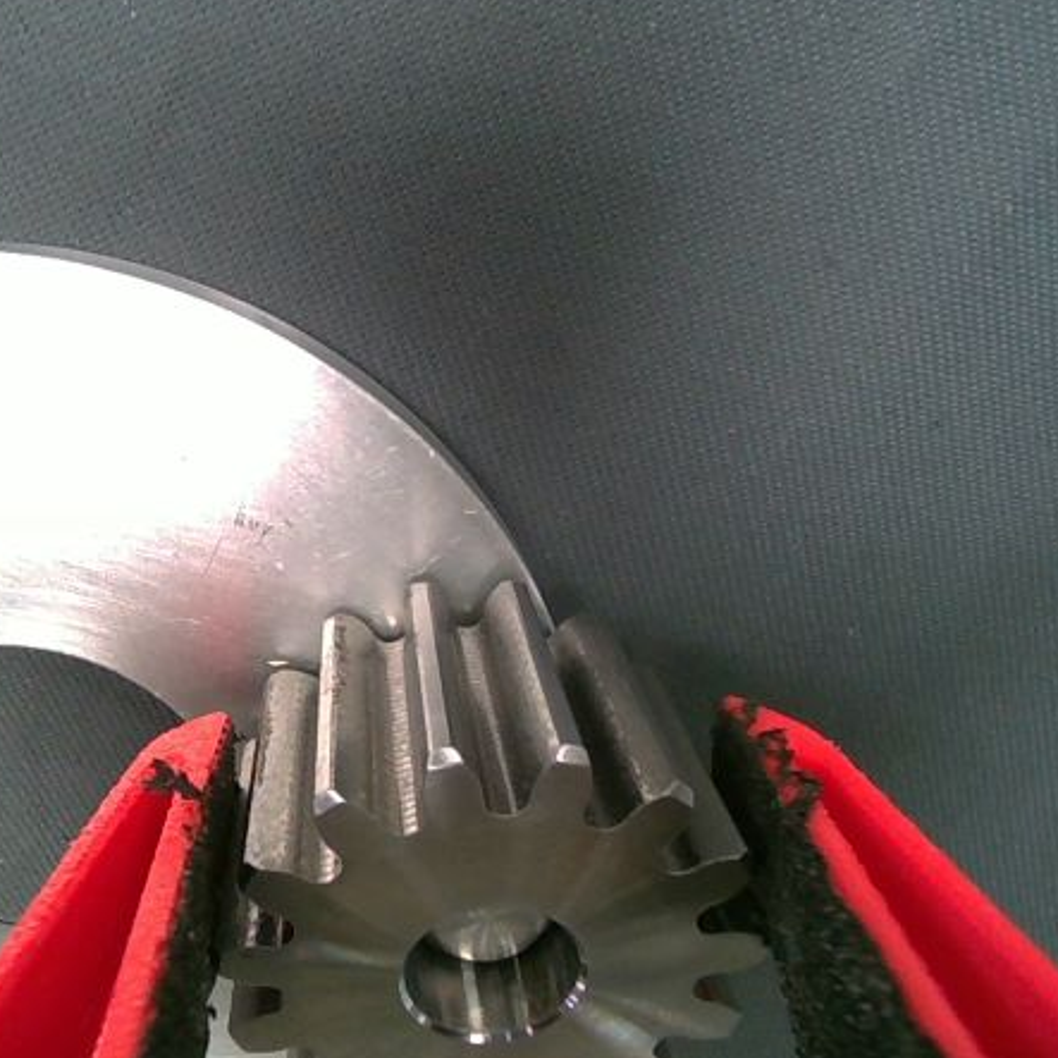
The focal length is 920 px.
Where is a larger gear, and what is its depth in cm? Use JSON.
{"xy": [462, 825], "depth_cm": 7.5}
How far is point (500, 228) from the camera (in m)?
0.097
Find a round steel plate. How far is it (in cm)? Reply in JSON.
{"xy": [99, 502], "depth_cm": 9.8}
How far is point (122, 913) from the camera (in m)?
0.070
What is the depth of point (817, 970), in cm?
7.2
